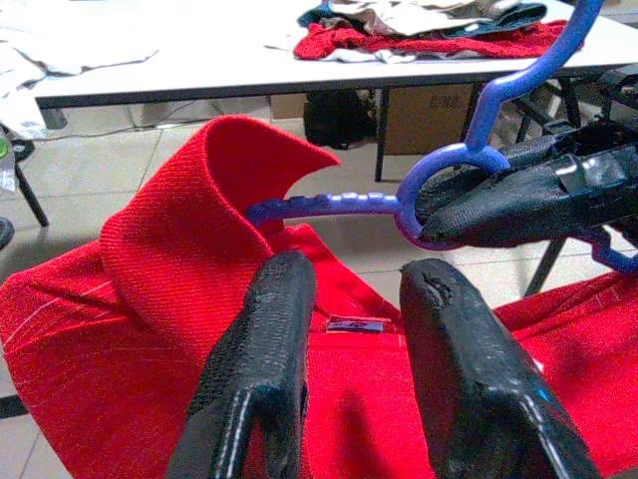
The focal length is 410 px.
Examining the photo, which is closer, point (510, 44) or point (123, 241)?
point (123, 241)

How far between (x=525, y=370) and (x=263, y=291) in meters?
0.04

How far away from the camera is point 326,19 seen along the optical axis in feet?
2.55

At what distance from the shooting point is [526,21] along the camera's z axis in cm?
70.9

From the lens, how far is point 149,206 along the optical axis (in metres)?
0.11

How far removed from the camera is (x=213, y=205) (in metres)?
0.11

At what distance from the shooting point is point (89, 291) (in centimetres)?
13.5

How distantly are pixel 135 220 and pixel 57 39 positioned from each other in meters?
0.73

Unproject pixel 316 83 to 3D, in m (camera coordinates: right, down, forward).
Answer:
(-0.005, -0.253, 0.644)

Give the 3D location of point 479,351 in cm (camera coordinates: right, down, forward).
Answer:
(2.5, 1.7, 6.1)

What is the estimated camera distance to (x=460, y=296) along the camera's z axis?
7.3 cm

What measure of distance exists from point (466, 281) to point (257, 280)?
4.1 centimetres

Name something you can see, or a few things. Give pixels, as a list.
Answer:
- raised collar (215, 191)

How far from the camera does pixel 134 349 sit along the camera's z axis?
129 millimetres

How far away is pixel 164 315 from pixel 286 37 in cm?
79.5

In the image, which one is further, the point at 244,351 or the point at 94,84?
the point at 94,84

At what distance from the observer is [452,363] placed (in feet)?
0.21

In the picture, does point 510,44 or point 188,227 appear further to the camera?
point 510,44
